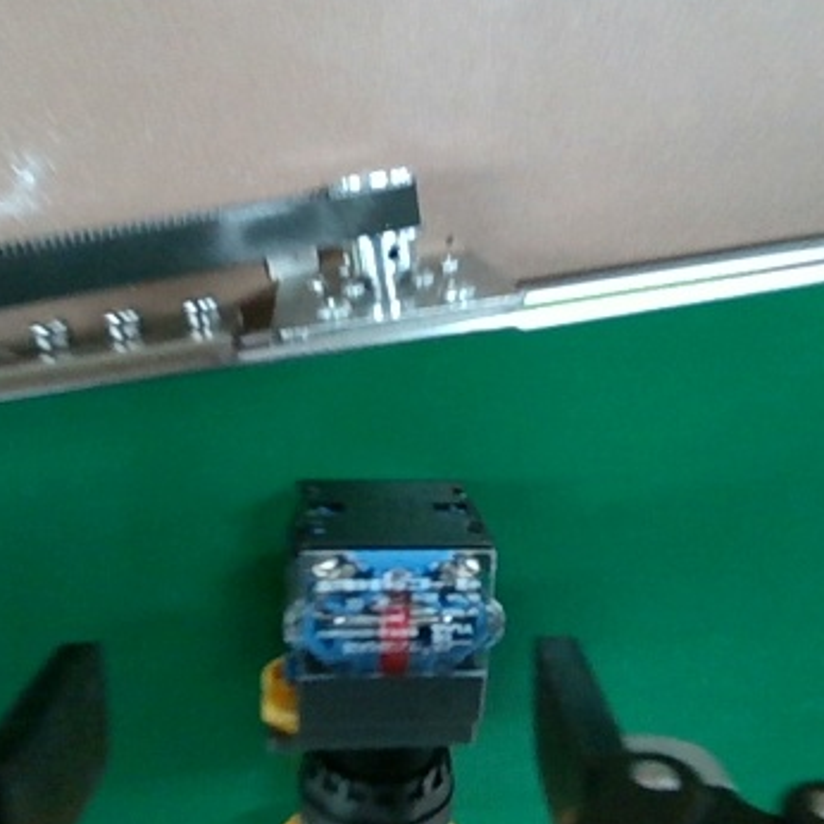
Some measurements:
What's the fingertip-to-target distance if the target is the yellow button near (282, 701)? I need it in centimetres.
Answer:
0.9 centimetres
